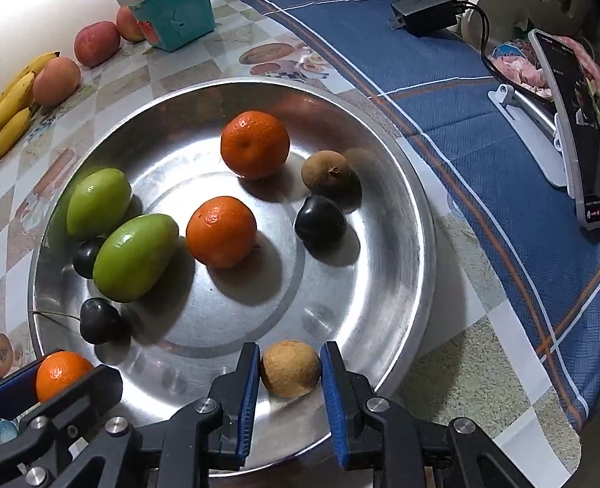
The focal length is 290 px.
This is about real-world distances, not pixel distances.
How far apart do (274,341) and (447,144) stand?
0.176m

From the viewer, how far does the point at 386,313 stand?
12.6 cm

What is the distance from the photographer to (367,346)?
0.123 metres

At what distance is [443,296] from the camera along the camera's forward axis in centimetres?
14.1

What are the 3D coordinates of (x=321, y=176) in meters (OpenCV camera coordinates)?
(0.012, -0.036, 0.151)

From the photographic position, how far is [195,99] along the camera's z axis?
0.582 ft

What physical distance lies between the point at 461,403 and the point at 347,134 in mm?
159

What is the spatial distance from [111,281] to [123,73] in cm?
28.8

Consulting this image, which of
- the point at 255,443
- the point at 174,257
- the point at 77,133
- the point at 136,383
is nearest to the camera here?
the point at 255,443

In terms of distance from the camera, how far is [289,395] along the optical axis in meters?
0.108

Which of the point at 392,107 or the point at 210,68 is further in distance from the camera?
the point at 210,68

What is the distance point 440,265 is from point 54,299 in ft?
0.764

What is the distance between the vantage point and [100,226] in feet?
0.486

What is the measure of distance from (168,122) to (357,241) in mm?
154

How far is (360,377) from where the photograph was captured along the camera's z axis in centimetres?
9.2

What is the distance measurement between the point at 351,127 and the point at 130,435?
17.1cm

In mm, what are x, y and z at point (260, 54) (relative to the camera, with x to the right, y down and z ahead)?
(-35, -185, 237)

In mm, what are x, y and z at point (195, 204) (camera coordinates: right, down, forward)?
(-65, -26, 173)

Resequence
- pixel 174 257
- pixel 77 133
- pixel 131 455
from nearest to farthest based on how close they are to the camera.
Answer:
pixel 131 455, pixel 174 257, pixel 77 133

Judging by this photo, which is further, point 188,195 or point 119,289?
point 188,195

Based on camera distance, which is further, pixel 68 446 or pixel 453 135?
pixel 453 135

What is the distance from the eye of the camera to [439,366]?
127 millimetres

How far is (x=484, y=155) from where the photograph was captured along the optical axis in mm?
180
